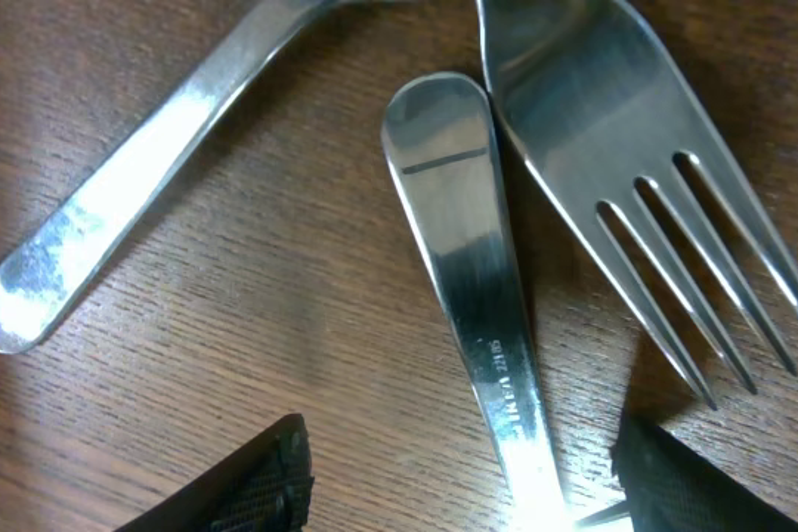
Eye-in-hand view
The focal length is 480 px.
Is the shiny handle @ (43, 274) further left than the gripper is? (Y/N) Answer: Y
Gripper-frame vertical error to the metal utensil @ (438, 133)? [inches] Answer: For the arm to point straight at the metal utensil @ (438, 133), its up/down shift in the end effector's frame is 2.3 in up.
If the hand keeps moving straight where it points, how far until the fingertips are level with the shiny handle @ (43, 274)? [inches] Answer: The forward distance from the fingertips along the gripper's pointing direction to the shiny handle @ (43, 274) is 1.0 in.
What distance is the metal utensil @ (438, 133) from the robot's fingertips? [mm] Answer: The distance separating the metal utensil @ (438, 133) from the fingertips is 59 mm.
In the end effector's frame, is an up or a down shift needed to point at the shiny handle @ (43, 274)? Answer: In the gripper frame, pointing straight at the shiny handle @ (43, 274) requires the gripper to move up.
